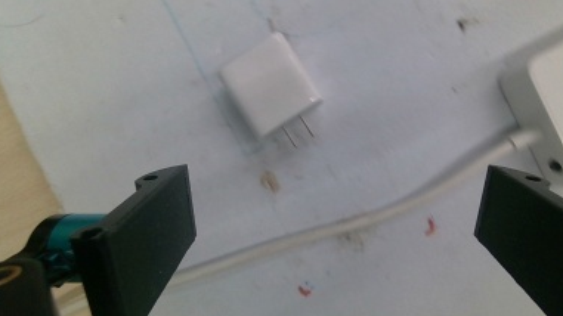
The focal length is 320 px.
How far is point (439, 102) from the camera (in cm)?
21.3
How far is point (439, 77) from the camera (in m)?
0.213
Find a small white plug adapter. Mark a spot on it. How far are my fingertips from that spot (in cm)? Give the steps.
Where the fingertips would meet: pixel (333, 197), depth ≈ 11.4 cm
Small white plug adapter: pixel (269, 86), depth ≈ 19.1 cm
Forward = object depth - fingertip depth = 19.1 - 11.4 = 7.7 cm
Right of the fingertips ≈ -3.1 cm
Down from the fingertips ≈ -6.1 cm
Distance = sqrt(forward^2 + right^2 + down^2) = sqrt(7.7^2 + (-3.1)^2 + (-6.1)^2) = 10.3 cm
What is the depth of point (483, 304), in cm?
21.8
